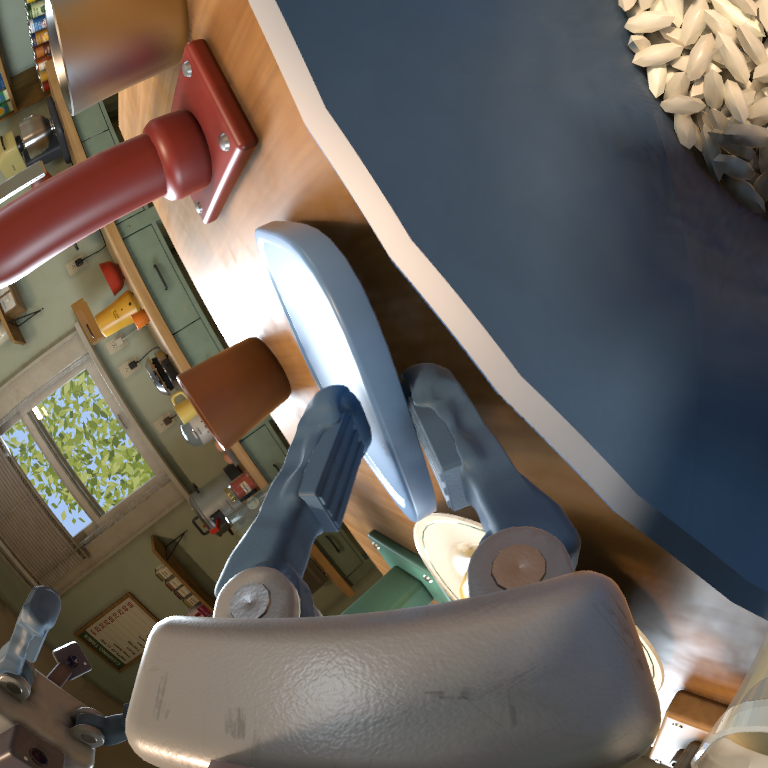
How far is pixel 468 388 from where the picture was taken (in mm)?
151

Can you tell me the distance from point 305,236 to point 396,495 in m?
0.103

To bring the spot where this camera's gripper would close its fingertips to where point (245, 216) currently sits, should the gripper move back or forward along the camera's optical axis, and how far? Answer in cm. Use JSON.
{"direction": "forward", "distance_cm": 8.9}

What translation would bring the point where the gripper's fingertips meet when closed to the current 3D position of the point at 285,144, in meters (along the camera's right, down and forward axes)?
(-0.042, -0.107, 0.021)

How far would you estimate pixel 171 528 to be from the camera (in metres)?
1.863

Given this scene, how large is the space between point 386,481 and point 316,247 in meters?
0.104

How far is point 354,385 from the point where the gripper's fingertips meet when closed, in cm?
1.1

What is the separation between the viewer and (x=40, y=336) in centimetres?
146.4

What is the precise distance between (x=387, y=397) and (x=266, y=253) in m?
0.123

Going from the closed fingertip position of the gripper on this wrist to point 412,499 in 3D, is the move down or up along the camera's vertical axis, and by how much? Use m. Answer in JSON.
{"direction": "down", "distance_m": 0.030}

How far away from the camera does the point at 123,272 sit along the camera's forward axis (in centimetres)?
139.2

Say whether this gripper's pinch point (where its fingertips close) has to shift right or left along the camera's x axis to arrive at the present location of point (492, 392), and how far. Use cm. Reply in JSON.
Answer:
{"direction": "right", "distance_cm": 3.9}

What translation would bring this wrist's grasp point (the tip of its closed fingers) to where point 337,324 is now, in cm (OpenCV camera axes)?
(-1.1, -2.0, -3.0)

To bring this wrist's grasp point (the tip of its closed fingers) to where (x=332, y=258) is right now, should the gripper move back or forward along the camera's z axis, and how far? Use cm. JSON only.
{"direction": "back", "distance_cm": 3.0}

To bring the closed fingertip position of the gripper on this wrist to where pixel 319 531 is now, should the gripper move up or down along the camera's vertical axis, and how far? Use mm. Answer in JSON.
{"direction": "down", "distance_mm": 31}

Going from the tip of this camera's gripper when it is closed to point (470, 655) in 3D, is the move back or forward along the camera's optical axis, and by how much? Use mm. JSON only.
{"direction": "back", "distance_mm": 86}

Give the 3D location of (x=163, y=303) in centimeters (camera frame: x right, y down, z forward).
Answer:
(-82.7, -30.2, 132.1)

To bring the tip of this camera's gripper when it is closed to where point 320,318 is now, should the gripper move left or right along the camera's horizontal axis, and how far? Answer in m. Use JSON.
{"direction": "left", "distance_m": 0.020}

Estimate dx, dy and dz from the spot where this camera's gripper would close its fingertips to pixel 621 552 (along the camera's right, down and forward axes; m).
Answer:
(0.095, 0.061, 0.008)

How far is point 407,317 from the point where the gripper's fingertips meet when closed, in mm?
46
